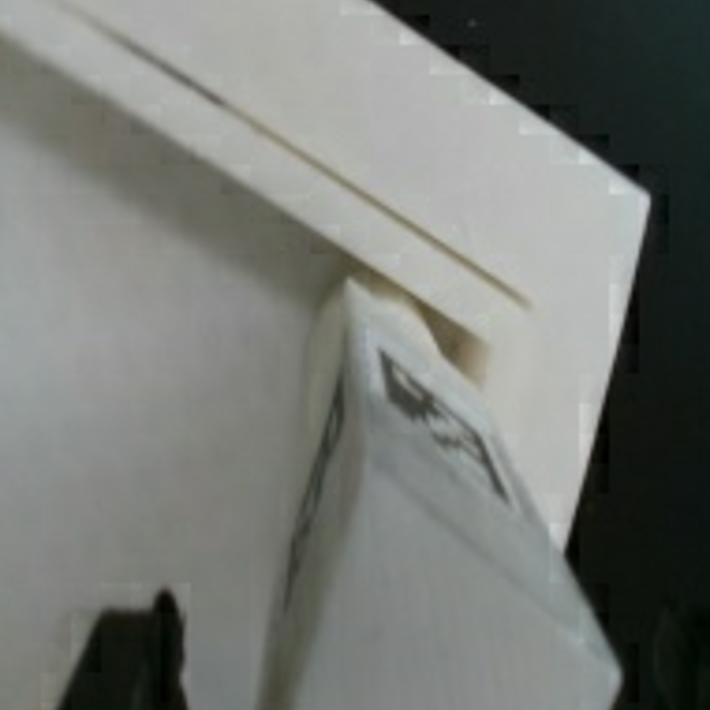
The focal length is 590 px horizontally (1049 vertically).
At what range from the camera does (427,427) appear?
8.4 centimetres

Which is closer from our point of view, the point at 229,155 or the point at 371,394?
the point at 371,394

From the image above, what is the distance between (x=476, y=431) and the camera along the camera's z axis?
0.099 metres

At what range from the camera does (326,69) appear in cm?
12.0

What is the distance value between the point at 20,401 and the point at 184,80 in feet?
0.224

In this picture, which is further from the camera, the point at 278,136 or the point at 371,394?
the point at 278,136

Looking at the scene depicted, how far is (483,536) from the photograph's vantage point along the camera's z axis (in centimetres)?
6.7

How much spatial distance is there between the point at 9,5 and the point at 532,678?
115 millimetres

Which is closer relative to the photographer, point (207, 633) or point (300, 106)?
point (300, 106)

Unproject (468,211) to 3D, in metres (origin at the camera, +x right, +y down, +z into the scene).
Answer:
(0.024, -0.017, 0.125)

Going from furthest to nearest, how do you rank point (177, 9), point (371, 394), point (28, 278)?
1. point (28, 278)
2. point (177, 9)
3. point (371, 394)

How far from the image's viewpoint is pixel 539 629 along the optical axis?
6.4 centimetres

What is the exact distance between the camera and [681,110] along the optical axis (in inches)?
5.96

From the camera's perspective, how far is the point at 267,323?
151mm

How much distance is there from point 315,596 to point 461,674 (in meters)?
0.017

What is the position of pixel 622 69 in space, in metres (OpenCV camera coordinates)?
(0.069, -0.041, 0.149)

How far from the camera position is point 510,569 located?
6.5 centimetres

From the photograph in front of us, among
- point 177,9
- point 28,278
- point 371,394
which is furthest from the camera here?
point 28,278

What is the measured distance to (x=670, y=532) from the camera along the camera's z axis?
168 millimetres

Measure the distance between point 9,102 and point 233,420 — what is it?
0.218 ft

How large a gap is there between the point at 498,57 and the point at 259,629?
4.15 inches

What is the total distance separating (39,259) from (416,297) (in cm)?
9.1

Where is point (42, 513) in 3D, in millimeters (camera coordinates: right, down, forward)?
(-79, 23, 154)
